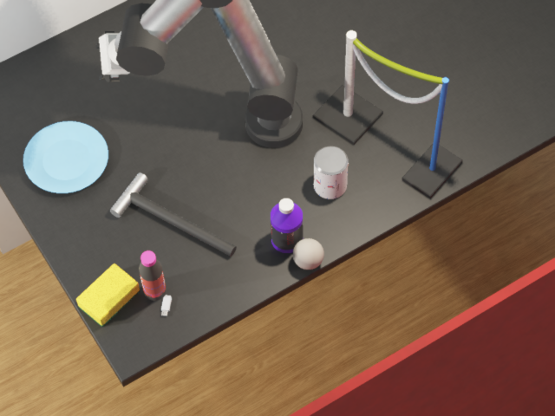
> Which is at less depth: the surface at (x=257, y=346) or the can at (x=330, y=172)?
the can at (x=330, y=172)
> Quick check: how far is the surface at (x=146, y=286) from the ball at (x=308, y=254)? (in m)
0.35 metres
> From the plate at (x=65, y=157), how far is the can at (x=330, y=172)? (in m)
0.62 metres
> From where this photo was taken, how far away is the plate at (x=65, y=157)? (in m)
3.17 metres
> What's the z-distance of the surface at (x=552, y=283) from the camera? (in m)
2.80 metres
